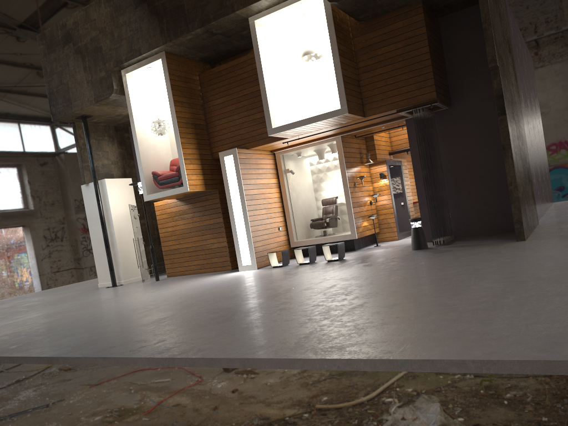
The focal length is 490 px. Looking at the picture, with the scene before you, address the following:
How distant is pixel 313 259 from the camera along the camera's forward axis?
11.6 meters

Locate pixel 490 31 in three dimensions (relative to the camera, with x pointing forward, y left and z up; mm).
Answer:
(8765, -3676, 3669)

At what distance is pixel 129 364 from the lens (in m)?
5.01

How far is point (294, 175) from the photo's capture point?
1420 centimetres

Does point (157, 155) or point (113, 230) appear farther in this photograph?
point (113, 230)

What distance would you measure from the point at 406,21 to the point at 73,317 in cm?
883

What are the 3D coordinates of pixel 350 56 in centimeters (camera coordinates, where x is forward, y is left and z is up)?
(1069, -145, 393)

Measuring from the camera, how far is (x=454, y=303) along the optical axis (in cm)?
496

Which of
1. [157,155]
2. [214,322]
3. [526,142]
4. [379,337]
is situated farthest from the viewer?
[157,155]

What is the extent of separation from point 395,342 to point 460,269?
3529mm

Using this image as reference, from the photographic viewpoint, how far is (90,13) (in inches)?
512

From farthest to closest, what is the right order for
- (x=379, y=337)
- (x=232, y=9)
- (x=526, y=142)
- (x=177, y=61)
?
1. (x=177, y=61)
2. (x=526, y=142)
3. (x=232, y=9)
4. (x=379, y=337)

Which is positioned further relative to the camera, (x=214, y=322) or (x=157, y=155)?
(x=157, y=155)

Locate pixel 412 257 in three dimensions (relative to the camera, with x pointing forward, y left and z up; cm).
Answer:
(946, -247, -38)

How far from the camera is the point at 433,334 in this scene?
13.1 ft

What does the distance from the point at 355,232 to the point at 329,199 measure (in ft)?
6.50

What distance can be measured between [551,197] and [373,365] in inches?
696

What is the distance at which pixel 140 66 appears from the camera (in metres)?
12.7

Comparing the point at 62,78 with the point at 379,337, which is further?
the point at 62,78

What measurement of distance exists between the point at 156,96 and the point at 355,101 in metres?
6.14

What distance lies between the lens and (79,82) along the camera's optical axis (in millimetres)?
13537

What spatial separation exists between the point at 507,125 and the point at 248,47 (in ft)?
23.2

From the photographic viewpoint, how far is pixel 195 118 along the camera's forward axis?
12.9 m
